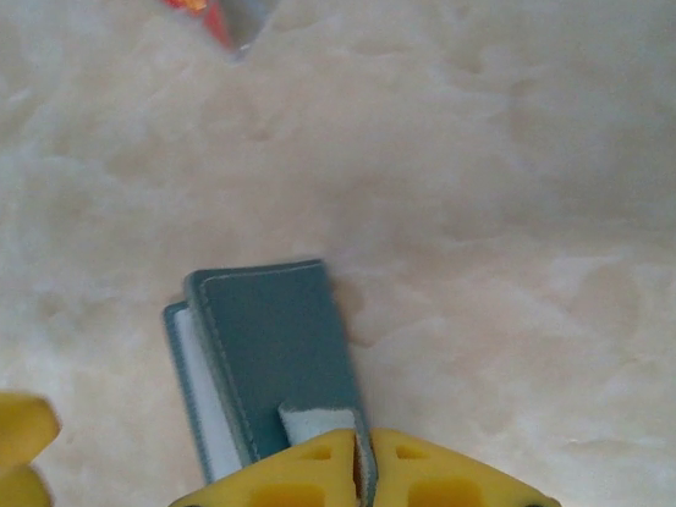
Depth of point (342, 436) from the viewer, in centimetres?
8.4 cm.
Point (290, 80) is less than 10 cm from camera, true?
No.
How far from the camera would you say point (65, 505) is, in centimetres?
24.9 cm.
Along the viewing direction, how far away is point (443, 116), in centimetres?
17.8 cm.
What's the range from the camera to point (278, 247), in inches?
8.0 in.
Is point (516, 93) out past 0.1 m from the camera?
Yes.
